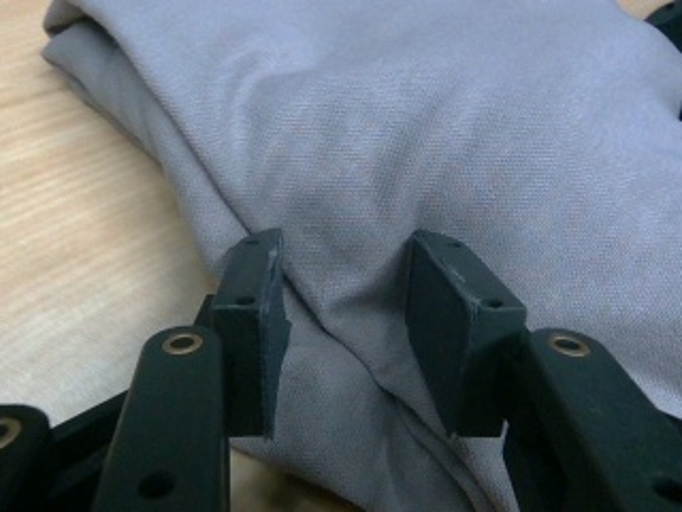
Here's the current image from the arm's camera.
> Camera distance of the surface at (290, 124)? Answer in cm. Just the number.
10.3
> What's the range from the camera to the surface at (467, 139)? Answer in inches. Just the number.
4.8
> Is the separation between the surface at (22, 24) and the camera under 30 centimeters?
yes
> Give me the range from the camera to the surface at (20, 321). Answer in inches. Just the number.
4.0
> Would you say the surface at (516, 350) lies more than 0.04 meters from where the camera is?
yes
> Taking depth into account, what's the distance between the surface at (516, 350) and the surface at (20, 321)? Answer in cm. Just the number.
10.4
